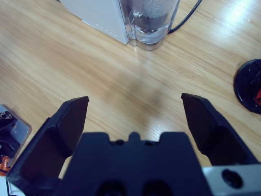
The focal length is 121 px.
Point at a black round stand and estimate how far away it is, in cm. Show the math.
Position in the image: (249, 85)
Endpoints: (247, 62), (247, 109)
Size in pixels = 109 - 62 = 47 px
Physical size: about 9.2 cm
Depth = focal length * physical size / size in pixels = 121 * 9.2 / 47 = 23.7 cm
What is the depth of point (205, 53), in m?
0.252
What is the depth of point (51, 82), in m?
0.278
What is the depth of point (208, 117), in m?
0.080
